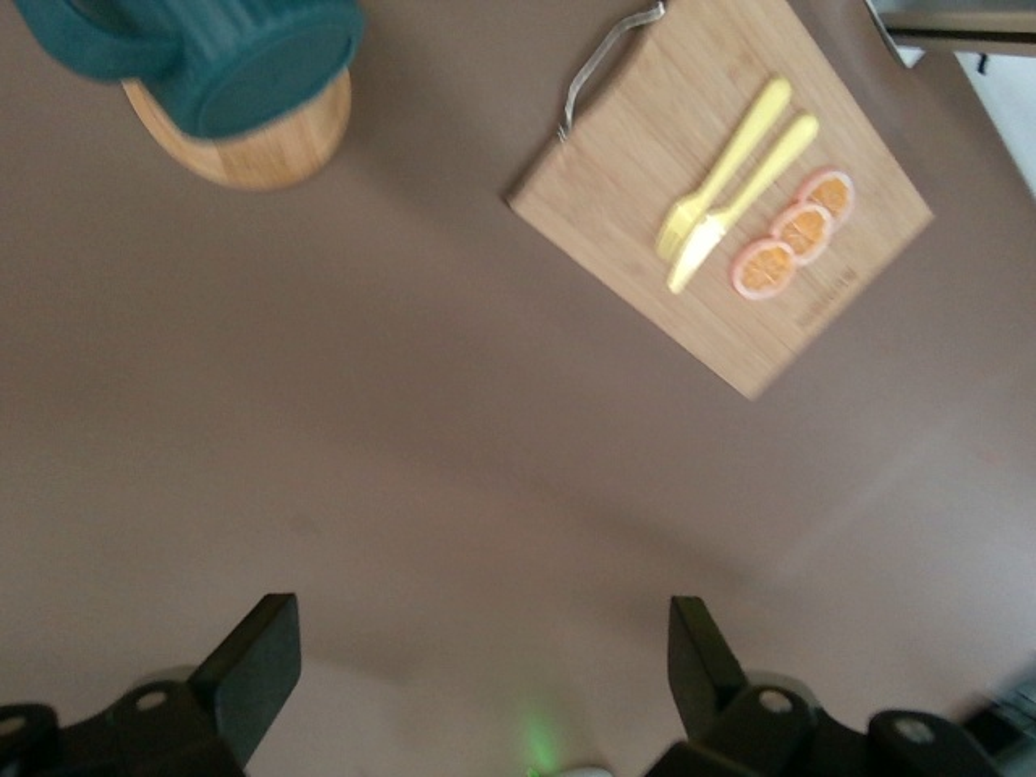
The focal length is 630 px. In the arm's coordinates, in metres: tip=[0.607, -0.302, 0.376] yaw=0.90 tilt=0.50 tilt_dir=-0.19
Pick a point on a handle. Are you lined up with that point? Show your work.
Handle: at (102, 52)
Spot straight below the gripper: (384, 238)
Error right in the image ≈ -0.078 m
Error up in the image ≈ 0.134 m
Image right, in the arm's axes = (cos(yaw), sin(yaw)) = (cos(0.90), sin(0.90)) = (0.622, 0.783)
Image up, in the arm's axes = (-sin(yaw), cos(yaw)) = (-0.783, 0.622)
Move = error right × image right + error up × image up = -0.078 × (0.622, 0.783) + 0.134 × (-0.783, 0.622) = (-0.153, 0.022) m
Goal = tip + move = (0.607, -0.302) + (-0.153, 0.022) = (0.454, -0.280) m
Distance to move = √((-0.153)² + 0.022²) = 0.155 m
Lined up (within 0.02 m)? 0.155 ≥ 0.02, so no
